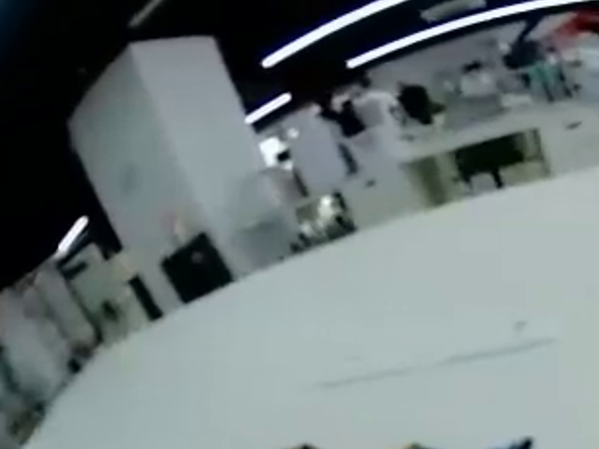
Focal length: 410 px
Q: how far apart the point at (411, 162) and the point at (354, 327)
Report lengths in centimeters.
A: About 205.8 centimeters
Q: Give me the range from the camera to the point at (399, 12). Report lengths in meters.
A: About 5.613 meters
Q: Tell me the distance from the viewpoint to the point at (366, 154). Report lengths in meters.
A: About 2.498 meters
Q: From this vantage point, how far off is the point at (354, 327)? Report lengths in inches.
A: About 22.6 inches
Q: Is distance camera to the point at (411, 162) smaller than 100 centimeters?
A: No
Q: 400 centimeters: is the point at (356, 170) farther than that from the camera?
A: No
